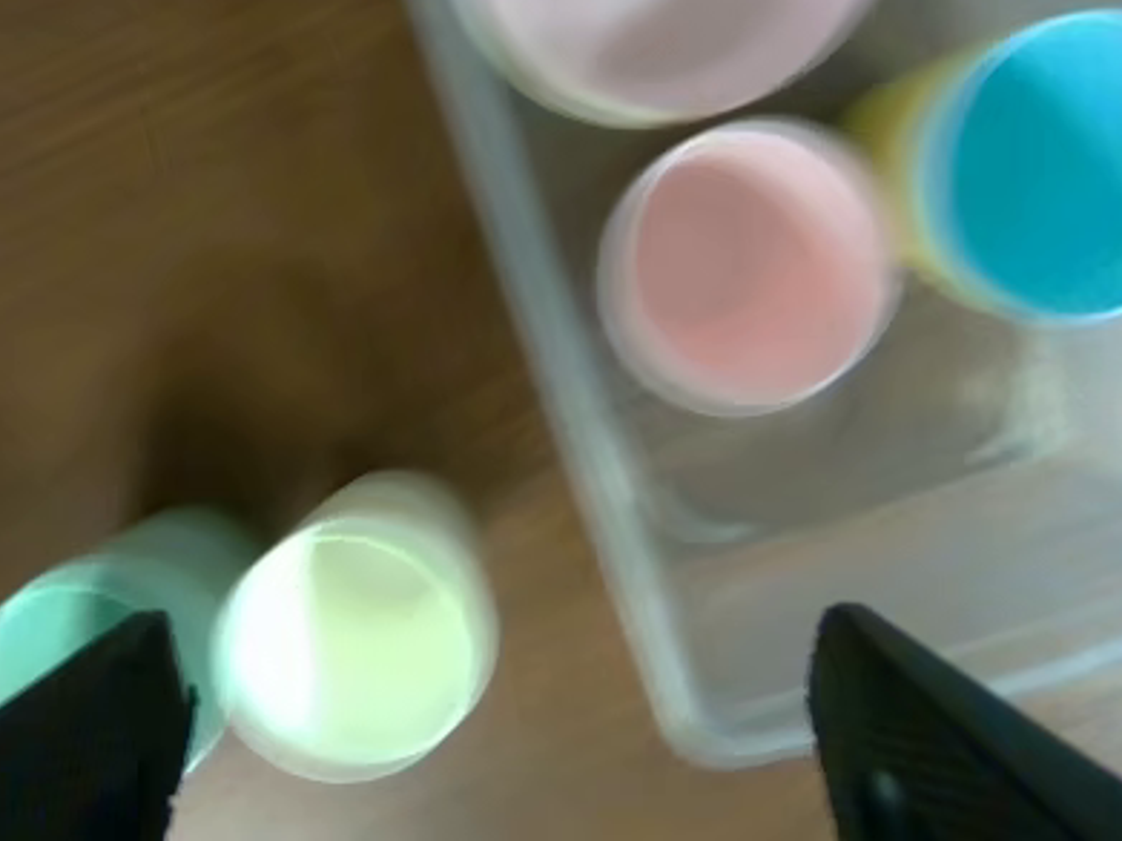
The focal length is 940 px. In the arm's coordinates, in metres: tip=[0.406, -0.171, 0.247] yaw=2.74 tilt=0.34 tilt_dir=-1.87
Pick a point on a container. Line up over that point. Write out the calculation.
Container: at (363, 621)
Spot straight below the gripper: (533, 339)
Gap right in the picture ≈ -0.050 m
Gap up in the picture ≈ -0.079 m
Picture right, in the arm's axes = (cos(yaw), sin(yaw)) = (cos(2.74), sin(2.74)) = (-0.920, 0.391)
Picture up, in the arm's axes = (-sin(yaw), cos(yaw)) = (-0.391, -0.920)
Move = gap right × picture right + gap up × picture up = -0.050 × (-0.920, 0.391) + (-0.079) × (-0.391, -0.920) = (0.077, 0.053) m
Goal = tip + move = (0.406, -0.171) + (0.077, 0.053) = (0.483, -0.118) m
Distance to move = √(0.077² + 0.053²) = 0.093 m
Lined up before moving (within 0.02 m)? 0.093 ≥ 0.02, so no
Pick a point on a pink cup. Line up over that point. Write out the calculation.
Pink cup: at (750, 279)
Spot straight below the gripper: (533, 339)
Gap right in the picture ≈ 0.060 m
Gap up in the picture ≈ 0.029 m
Picture right, in the arm's axes = (cos(yaw), sin(yaw)) = (cos(2.74), sin(2.74)) = (-0.920, 0.391)
Picture up, in the arm's axes = (-sin(yaw), cos(yaw)) = (-0.391, -0.920)
Move = gap right × picture right + gap up × picture up = 0.060 × (-0.920, 0.391) + 0.029 × (-0.391, -0.920) = (-0.067, -0.003) m
Goal = tip + move = (0.406, -0.171) + (-0.067, -0.003) = (0.339, -0.174) m
Distance to move = √((-0.067)² + (-0.003)²) = 0.067 m
Lined up before moving (within 0.02 m)? 0.067 ≥ 0.02, so no
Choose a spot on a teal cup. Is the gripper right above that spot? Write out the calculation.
Teal cup: at (170, 566)
Spot straight below the gripper: (533, 339)
Gap right in the picture ≈ -0.113 m
Gap up in the picture ≈ -0.066 m
Picture right, in the arm's axes = (cos(yaw), sin(yaw)) = (cos(2.74), sin(2.74)) = (-0.920, 0.391)
Picture up, in the arm's axes = (-sin(yaw), cos(yaw)) = (-0.391, -0.920)
Move = gap right × picture right + gap up × picture up = -0.113 × (-0.920, 0.391) + (-0.066) × (-0.391, -0.920) = (0.130, 0.017) m
Goal = tip + move = (0.406, -0.171) + (0.130, 0.017) = (0.536, -0.154) m
Distance to move = √(0.130² + 0.017²) = 0.131 m
Lined up (within 0.02 m)? 0.131 ≥ 0.02, so no
